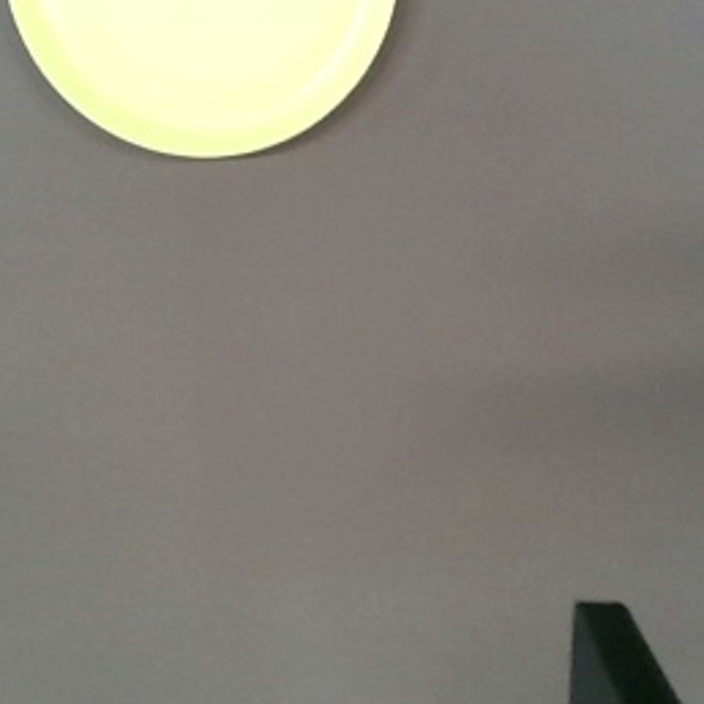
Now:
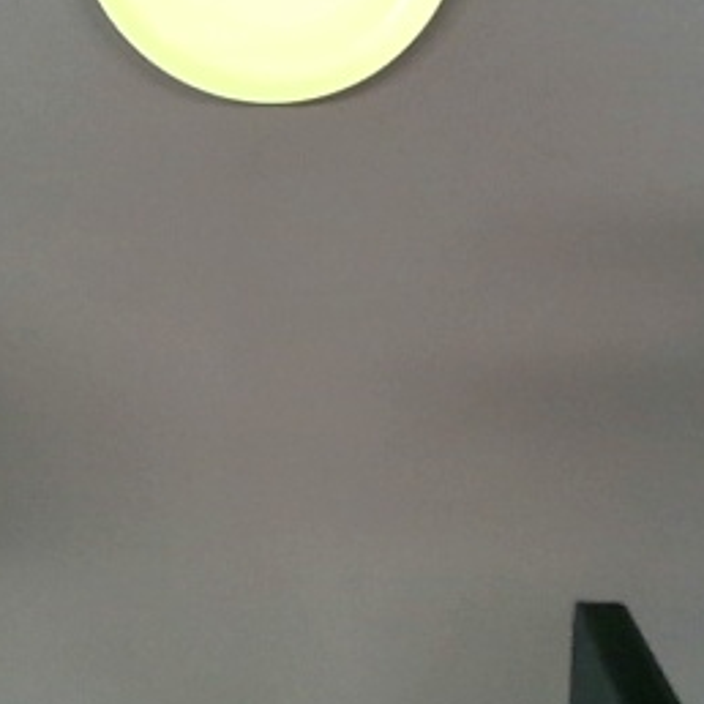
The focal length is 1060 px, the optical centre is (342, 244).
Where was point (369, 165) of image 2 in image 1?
[321, 213]
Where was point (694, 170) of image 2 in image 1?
[652, 200]
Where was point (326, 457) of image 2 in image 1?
[297, 510]
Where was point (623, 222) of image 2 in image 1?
[583, 257]
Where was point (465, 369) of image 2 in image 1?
[433, 415]
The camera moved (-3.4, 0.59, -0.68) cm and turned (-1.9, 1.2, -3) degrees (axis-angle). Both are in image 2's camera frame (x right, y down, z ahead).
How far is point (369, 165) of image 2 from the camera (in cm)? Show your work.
In image 1: (321, 213)
Lens distortion: small
With the camera's turn undone = (321, 213) rotated by (1.9, -1.2, 3) degrees = (301, 176)
Parallax in x = 301 - 369 = -68 px
Pixels from centre = 301 - 342 = -41 px
Depth = (focal length · move right - pixels from centre · move ahead) / parallax = (1060 · (-3.4) - (-41) · (-0.68)) / (-68) = (-3604 - 27.88) / (-68) = -3631.88 / (-68) = 53.4 cm
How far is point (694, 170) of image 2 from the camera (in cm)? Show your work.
In image 1: (652, 200)
Lens distortion: small
With the camera's turn undone = (652, 200) rotated by (1.9, -1.2, 3) degrees = (631, 181)
Parallax in x = 631 - 694 = -63 px
Pixels from centre = 631 - 342 = 289 px
Depth = (focal length · move right - pixels from centre · move ahead) / parallax = (1060 · (-3.4) - 289 · (-0.68)) / (-63) = (-3604 - (-196.52)) / (-63) = -3407.48 / (-63) = 54.1 cm
